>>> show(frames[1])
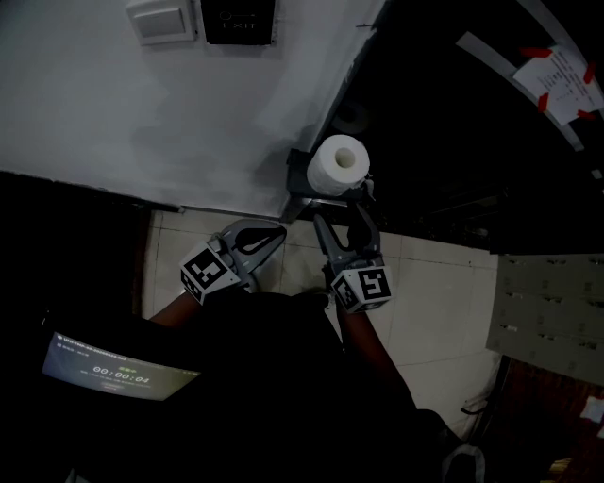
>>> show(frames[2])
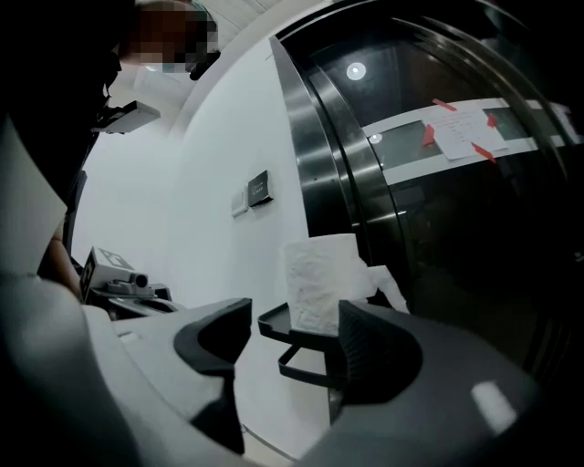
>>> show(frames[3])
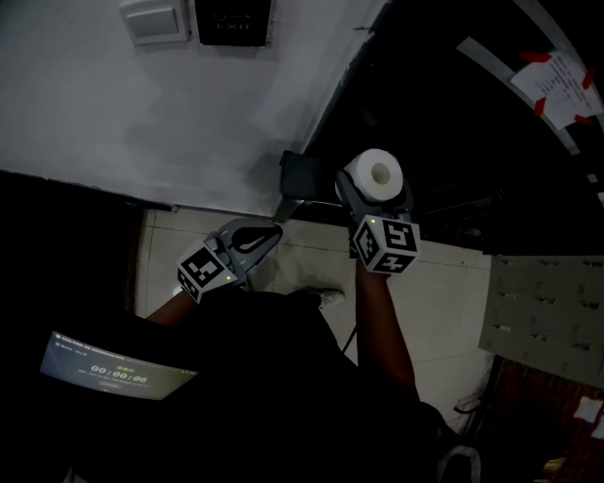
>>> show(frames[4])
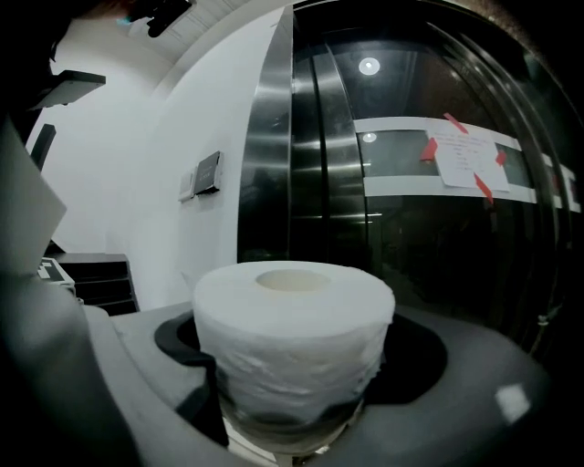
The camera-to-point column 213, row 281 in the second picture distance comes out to 514 millimetres.
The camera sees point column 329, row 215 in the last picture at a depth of 335 millimetres.
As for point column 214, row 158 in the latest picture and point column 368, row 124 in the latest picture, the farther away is point column 368, row 124 in the latest picture.
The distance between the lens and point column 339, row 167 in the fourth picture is 331 millimetres.
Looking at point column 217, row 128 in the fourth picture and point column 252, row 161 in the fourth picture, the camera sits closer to point column 252, row 161 in the fourth picture.
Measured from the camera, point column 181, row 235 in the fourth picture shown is 325 millimetres away.
